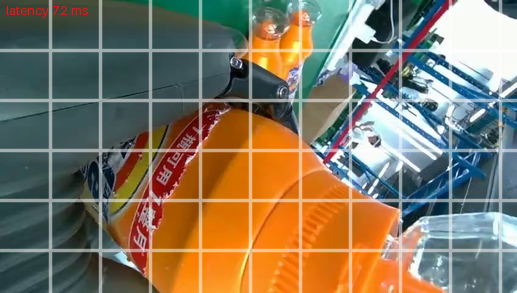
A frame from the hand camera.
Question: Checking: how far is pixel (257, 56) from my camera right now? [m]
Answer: Approximately 0.452 m.

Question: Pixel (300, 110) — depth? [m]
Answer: Approximately 1.040 m.

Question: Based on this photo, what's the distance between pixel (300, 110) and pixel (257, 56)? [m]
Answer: Approximately 0.612 m.

